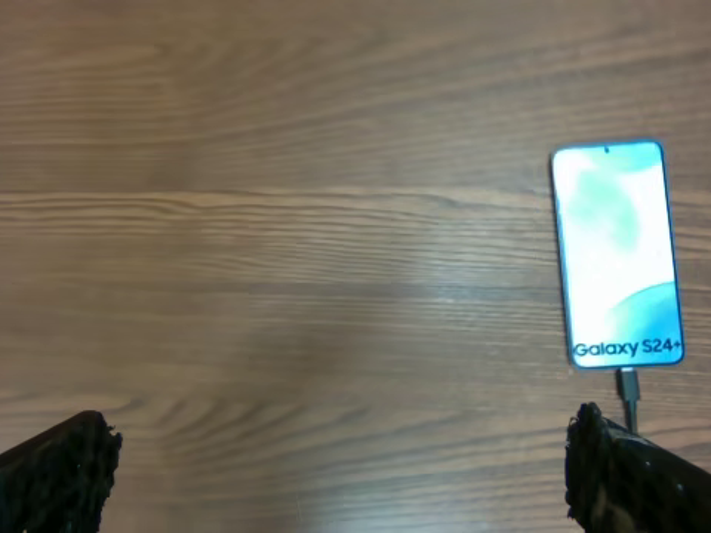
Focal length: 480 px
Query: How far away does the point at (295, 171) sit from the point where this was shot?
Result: 37.2 cm.
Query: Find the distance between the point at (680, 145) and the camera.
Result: 34.8 cm.
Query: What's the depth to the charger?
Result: 33.7 cm.
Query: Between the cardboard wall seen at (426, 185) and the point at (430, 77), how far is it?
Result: I don't see any cardboard wall in this image.
